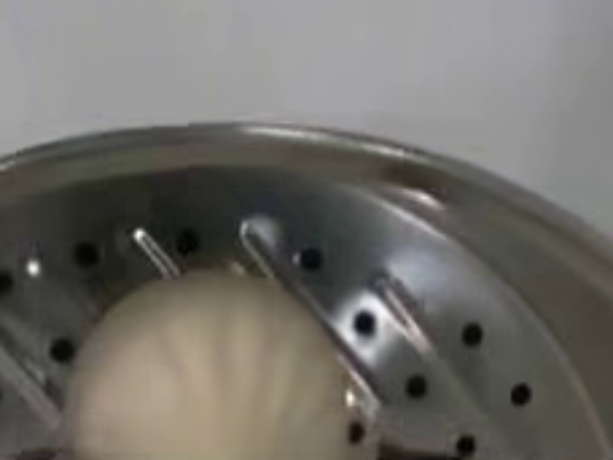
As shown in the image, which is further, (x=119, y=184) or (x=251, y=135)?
(x=119, y=184)

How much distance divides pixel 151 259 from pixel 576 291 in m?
0.116

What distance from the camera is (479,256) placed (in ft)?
0.836

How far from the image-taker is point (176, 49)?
0.387 m

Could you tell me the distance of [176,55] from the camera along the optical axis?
0.387 metres

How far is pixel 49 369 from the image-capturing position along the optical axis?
241mm

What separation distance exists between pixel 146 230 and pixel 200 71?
6.33 inches

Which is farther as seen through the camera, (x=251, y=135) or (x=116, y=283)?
(x=116, y=283)

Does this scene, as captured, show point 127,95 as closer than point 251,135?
No

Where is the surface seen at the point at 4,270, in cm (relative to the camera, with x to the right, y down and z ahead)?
(-8.3, 1.1, 23.5)

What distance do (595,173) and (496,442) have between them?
0.672 feet

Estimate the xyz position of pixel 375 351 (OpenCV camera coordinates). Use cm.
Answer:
(1.9, 3.6, 26.6)

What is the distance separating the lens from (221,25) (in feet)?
1.285

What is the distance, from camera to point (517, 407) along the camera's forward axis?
0.277 m

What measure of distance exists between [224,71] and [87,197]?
6.66 inches

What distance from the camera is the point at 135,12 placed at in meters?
0.381

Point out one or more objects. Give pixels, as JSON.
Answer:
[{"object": "baozi", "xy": [194, 415]}]

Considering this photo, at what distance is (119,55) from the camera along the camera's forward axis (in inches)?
14.99
